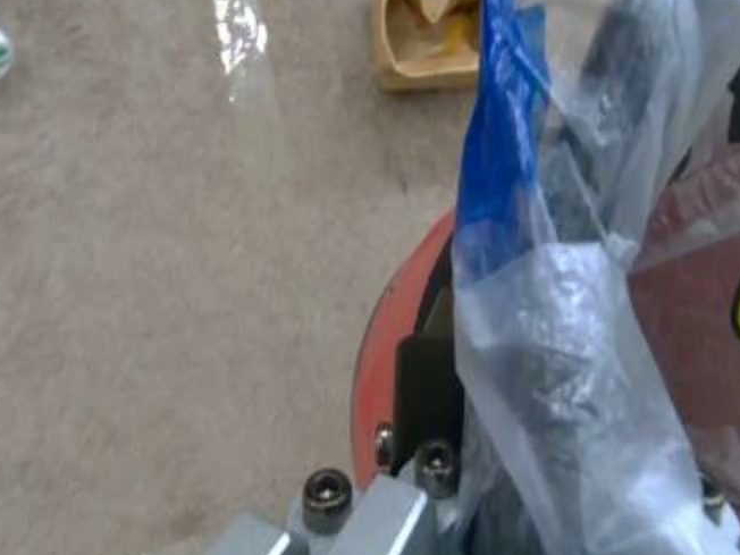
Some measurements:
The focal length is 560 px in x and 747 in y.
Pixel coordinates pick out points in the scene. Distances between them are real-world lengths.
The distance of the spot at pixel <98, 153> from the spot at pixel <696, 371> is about 0.465 m.
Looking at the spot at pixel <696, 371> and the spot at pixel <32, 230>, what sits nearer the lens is the spot at pixel <696, 371>.
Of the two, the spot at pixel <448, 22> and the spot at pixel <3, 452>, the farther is the spot at pixel <448, 22>.
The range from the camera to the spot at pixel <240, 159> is 0.502 m.
